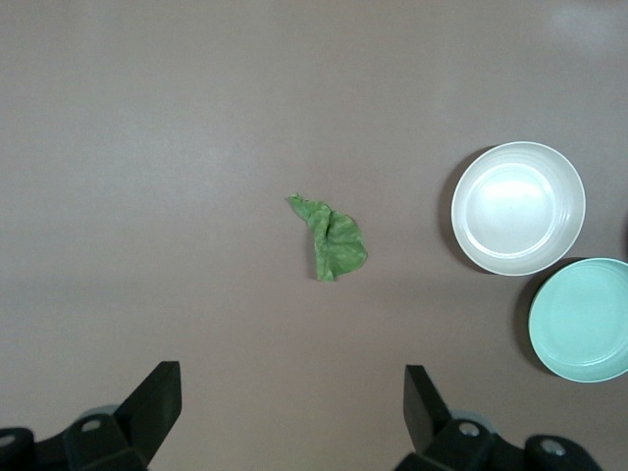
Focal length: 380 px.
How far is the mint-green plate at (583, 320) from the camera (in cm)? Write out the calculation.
Actual size ~ 19.3 cm
Edges: (577, 261), (577, 382)
Apparent size = 382 - 261 = 121 px
Distance = focal length * actual size / apparent size = 380 * 19.3 / 121 = 60.6 cm
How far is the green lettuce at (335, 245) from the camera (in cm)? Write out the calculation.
Actual size ~ 11.7 cm
Edges: (318, 201), (345, 272)
Apparent size = sqrt((345 - 318)**2 + (272 - 201)**2) = 76 px
Distance = focal length * actual size / apparent size = 380 * 11.7 / 76 = 58.5 cm
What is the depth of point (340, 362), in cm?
61.2
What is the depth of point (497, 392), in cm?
61.8
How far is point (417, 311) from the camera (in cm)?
60.1
